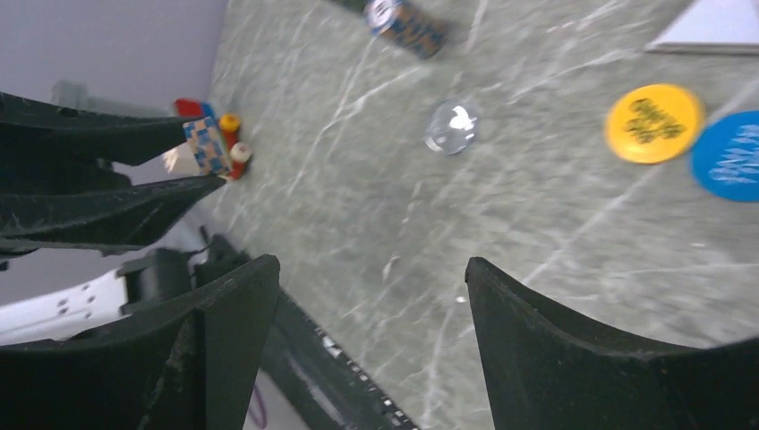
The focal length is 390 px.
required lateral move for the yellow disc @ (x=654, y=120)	Right.
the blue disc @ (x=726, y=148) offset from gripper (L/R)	Right by 7.9 inches.
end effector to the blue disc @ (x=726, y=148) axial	3.5 inches.
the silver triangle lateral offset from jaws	Right by 7.5 inches.
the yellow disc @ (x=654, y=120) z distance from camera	9.6 inches.
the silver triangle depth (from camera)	9.0 inches.
